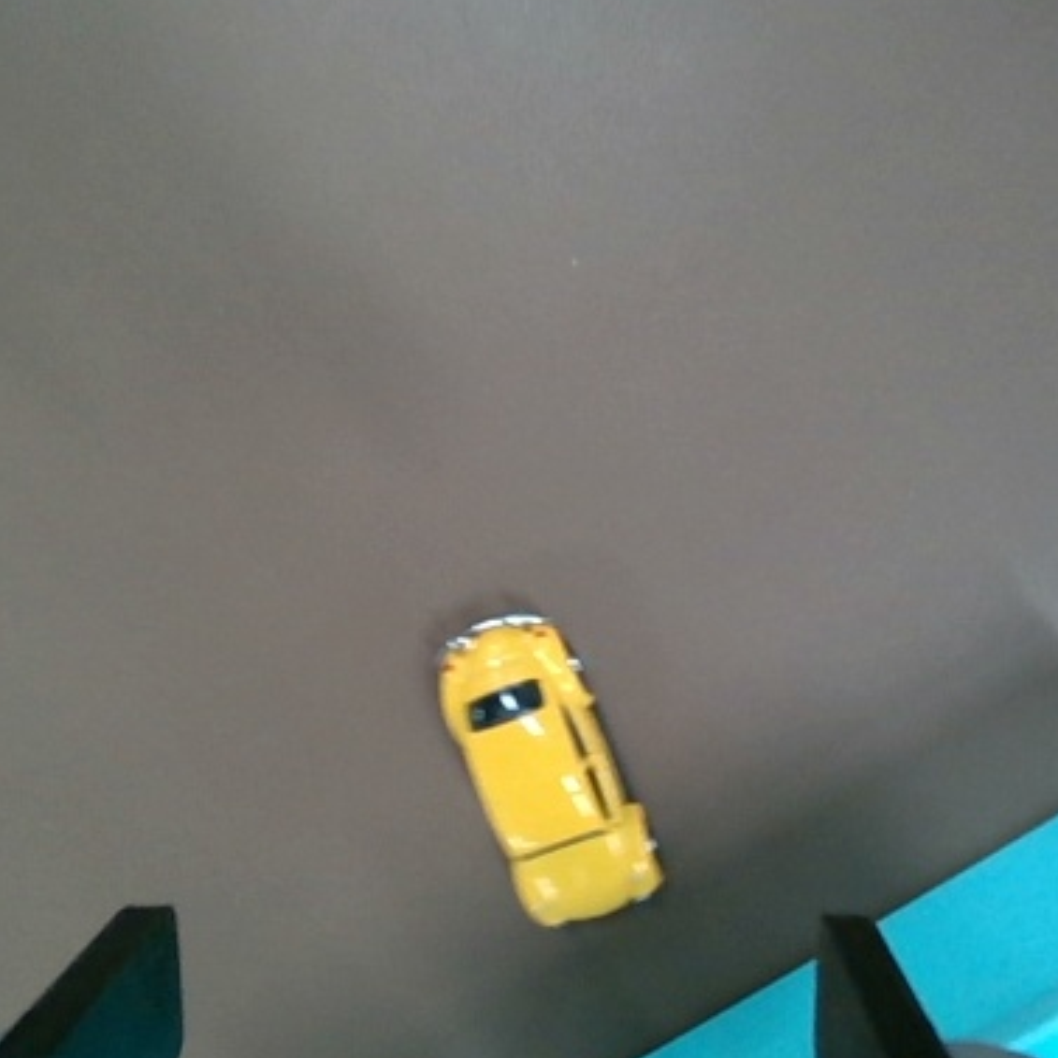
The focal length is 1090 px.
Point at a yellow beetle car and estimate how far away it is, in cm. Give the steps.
Location: (520, 708)
Edge pixels: (483, 621), (606, 913)
Apparent span = √((606 − 483)² + (913 − 621)²) = 317 px
True span ≈ 10.7 cm
Distance from the camera = focal length × true span / apparent span = 1090 × 10.7 / 317 = 36.8 cm
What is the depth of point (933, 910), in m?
0.362
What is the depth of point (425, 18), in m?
0.340
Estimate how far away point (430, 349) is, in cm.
35.7
